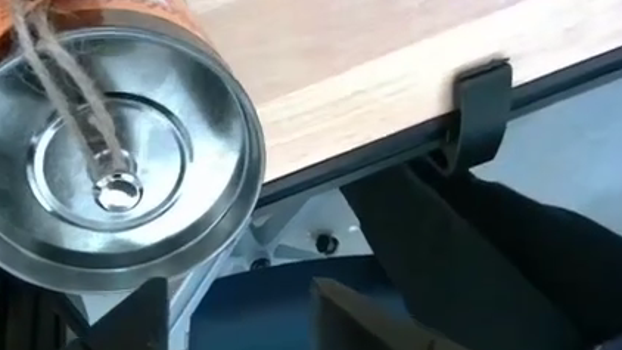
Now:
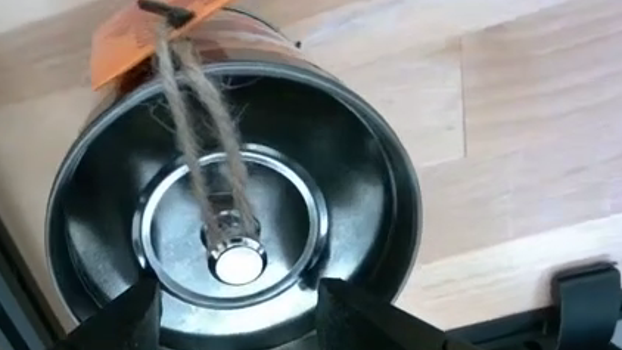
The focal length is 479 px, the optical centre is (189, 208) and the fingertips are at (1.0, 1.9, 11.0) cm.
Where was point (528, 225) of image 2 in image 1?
[433, 23]
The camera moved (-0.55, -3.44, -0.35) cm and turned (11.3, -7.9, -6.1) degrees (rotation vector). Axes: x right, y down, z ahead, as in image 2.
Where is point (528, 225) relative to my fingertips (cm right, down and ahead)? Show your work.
Same point in image 1: (433, 23)
Lens distortion: small
With the camera's turn undone = (433, 23) rotated by (-11.3, 7.9, 6.1) degrees = (522, 145)
Disparity in y = 145 − 225 = -80 px
Pixels from centre = 145 − 208 = -63 px
Depth = (focal length × move down − pixels from centre × move ahead) / disparity = (479 × (-3.44) − (-63) × (-0.35)) / (-80) = (-1647.76 − 22.05) / (-80) = -1669.81 / (-80) = 20.9 cm
Right of the camera ≈ 15.0 cm
Down from the camera ≈ 0.7 cm
From the fingertips = (right, down, depth) − fingertips = (15.0, 0.7, 20.9) − (1.0, 1.9, 11.0) = (14.0, -1.2, 9.9) cm
Between the fingers? no
